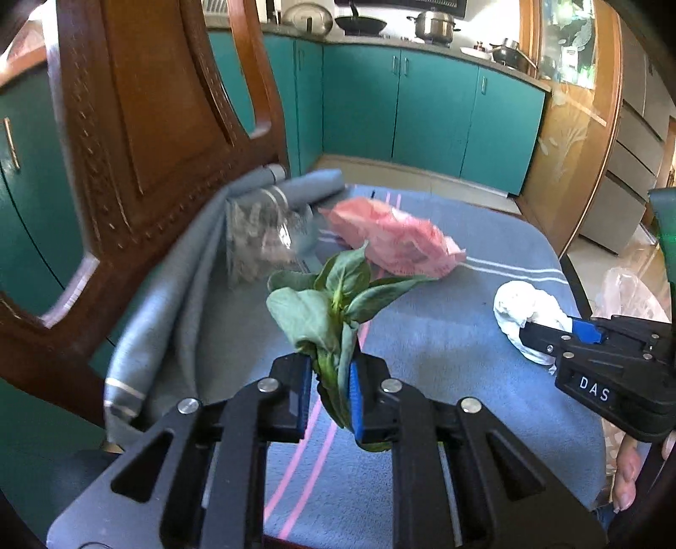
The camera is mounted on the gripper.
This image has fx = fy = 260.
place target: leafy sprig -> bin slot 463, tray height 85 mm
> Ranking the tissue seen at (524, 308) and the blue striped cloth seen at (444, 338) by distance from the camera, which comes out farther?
The blue striped cloth.
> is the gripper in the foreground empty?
No, it's holding green leaves.
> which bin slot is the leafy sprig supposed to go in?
bin slot 463
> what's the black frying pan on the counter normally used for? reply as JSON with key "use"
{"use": "frying food"}
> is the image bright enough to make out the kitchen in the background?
Yes, the background kitchen is well lit and easy to make out.
